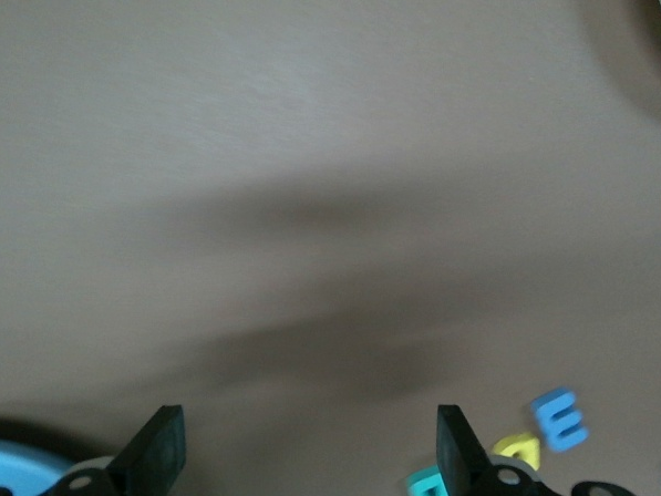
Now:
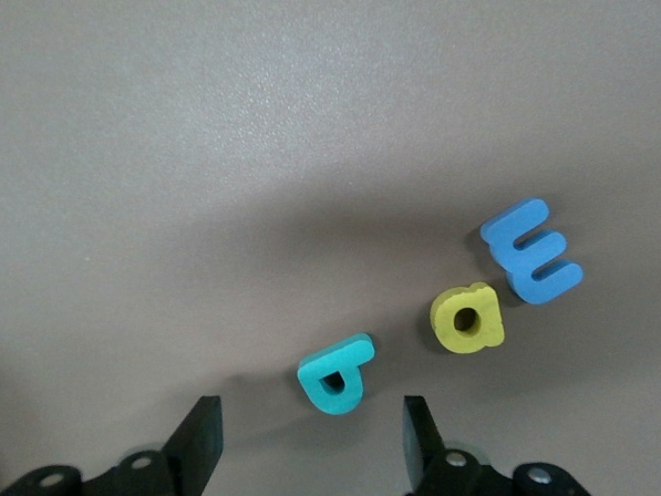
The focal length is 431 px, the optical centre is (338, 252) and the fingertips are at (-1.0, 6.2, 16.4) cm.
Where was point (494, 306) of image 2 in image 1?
[536, 449]
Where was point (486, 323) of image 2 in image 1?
[530, 460]
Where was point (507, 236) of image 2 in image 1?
[550, 412]
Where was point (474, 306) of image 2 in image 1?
[524, 450]
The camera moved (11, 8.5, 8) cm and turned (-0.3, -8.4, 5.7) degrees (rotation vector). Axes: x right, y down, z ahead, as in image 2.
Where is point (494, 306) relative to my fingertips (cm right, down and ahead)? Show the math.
Match in image 1: (536, 449)
Lens distortion: small
Corrected for the turn = (536, 449) rotated by (0.3, 8.4, -5.7) degrees = (639, 438)
Parallax in x = 639 - 494 = 145 px
Pixels from centre = 639 - 338 = 301 px
Depth = (focal length × move right - pixels from centre × move ahead) / parallax = (431 × 11 - 301 × 8) / 145 = (4741 - 2408) / 145 = 2333 / 145 = 16.1 cm
Right of the camera = (x - centre x) × depth / focal length = (494 - 338) × 16.1 / 431 = 5.8 cm
Down from the camera = (y - centre y) × depth / focal length = (306 - 252) × 16.1 / 431 = 2.0 cm
From the fingertips = (right, down, depth) - fingertips = (5.8, 2.0, 16.1) - (-1.0, 6.2, 16.4) = (6.8, -4.2, -0.3) cm
Between the fingers? no
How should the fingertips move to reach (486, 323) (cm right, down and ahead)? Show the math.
Match in image 1: (530, 460)
Lens distortion: small
Corrected for the turn = (530, 460) rotated by (0.3, 8.4, -5.7) degrees = (633, 450)
Parallax in x = 633 - 486 = 147 px
Pixels from centre = 633 - 338 = 295 px
Depth = (focal length × move right - pixels from centre × move ahead) / parallax = (431 × 11 - 295 × 8) / 147 = (4741 - 2360) / 147 = 2381 / 147 = 16.2 cm
Right of the camera = (x - centre x) × depth / focal length = (486 - 338) × 16.2 / 431 = 5.6 cm
Down from the camera = (y - centre y) × depth / focal length = (323 - 252) × 16.2 / 431 = 2.7 cm
From the fingertips = (right, down, depth) - fingertips = (5.6, 2.7, 16.2) - (-1.0, 6.2, 16.4) = (6.6, -3.5, -0.2) cm
Between the fingers? no
